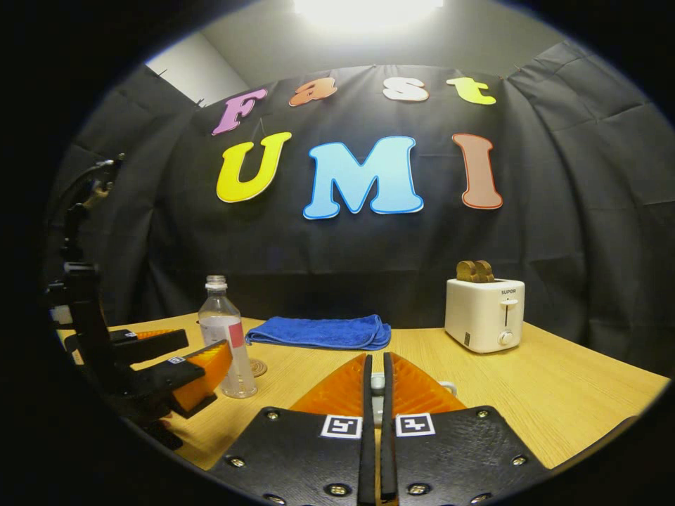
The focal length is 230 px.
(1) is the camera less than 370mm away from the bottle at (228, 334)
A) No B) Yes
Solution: B
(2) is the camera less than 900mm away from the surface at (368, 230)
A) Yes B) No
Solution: A
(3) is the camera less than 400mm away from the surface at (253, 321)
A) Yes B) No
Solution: B
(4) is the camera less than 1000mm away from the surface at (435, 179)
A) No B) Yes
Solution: B
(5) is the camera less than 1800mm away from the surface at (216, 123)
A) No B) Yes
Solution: B
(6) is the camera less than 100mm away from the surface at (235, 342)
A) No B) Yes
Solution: A
